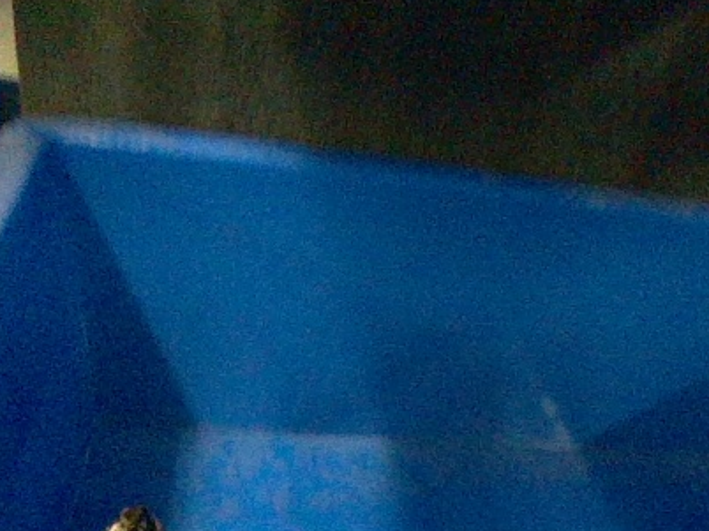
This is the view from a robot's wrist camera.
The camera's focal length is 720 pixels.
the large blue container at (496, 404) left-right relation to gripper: Right.
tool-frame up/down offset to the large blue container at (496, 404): Down 15.8 cm.
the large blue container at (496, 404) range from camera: 41.2 cm.
